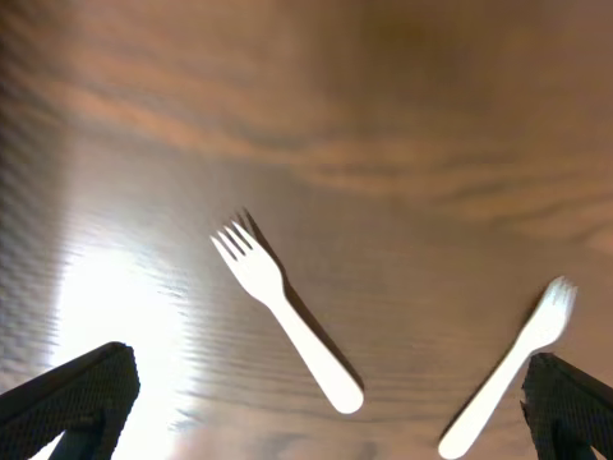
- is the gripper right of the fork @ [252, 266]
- yes
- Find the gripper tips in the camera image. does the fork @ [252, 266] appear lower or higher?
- higher
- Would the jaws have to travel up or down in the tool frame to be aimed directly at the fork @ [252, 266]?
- down
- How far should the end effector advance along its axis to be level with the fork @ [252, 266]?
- approx. 0.165 metres
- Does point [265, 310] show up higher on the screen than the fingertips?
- yes
